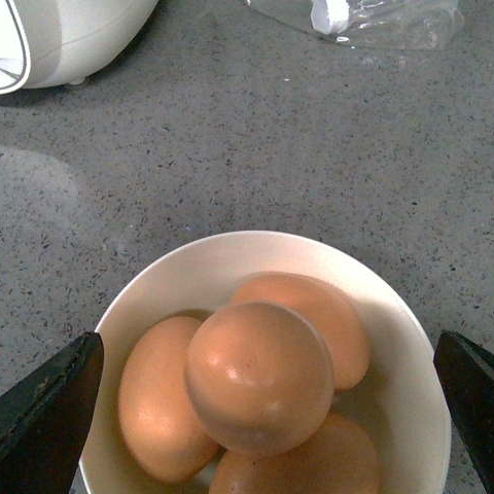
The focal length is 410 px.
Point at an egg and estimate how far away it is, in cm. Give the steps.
Location: (259, 381)
Endpoints: (245, 304), (273, 454)
Span in the image = sqrt((273 - 245)^2 + (454 - 304)^2) = 153 px
Real span ≈ 3.8 cm
Distance from the camera = focal length * real span / span in the image = 410 * 3.8 / 153 = 10.2 cm
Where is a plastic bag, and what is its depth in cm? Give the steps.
Location: (406, 25)
Endpoints: (288, 24), (462, 24)
Span in the image = 462 - 288 = 174 px
Real span ≈ 12.9 cm
Distance from the camera = focal length * real span / span in the image = 410 * 12.9 / 174 = 30.4 cm
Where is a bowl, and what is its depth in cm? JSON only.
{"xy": [196, 277], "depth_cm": 16.2}
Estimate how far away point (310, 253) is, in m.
0.15
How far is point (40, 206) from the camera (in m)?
0.23
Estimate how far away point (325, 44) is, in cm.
31.6
